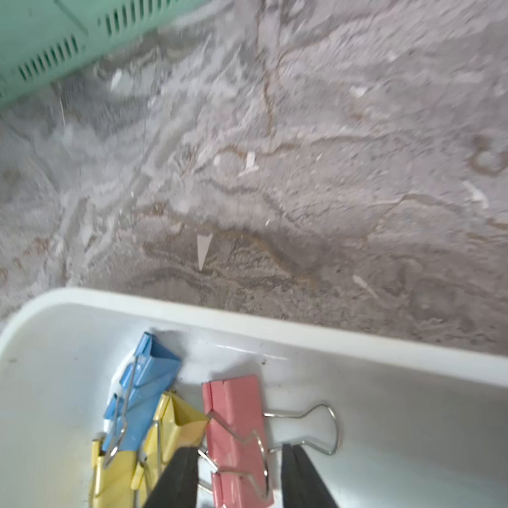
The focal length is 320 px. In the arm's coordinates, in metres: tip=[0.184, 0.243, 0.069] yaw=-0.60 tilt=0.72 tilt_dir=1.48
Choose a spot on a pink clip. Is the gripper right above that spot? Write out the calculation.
Pink clip: at (232, 409)
Going straight down, the gripper lands at: (292, 417)
Error right in the picture: about -0.023 m
Error up in the picture: about 0.004 m
Picture right, in the arm's axes = (cos(yaw), sin(yaw)) = (cos(-0.60), sin(-0.60)) = (0.825, -0.565)
Picture up, in the arm's axes = (-sin(yaw), cos(yaw)) = (0.565, 0.825)
Move = error right * picture right + error up * picture up = -0.023 * (0.825, -0.565) + 0.004 * (0.565, 0.825) = (-0.017, 0.016) m
New position = tip + move = (0.184, 0.243) + (-0.017, 0.016) = (0.167, 0.259) m
Distance to move = sqrt((-0.017)^2 + 0.016^2) = 0.023 m
Lined up (within 0.02 m)? 0.023 >= 0.02, so no
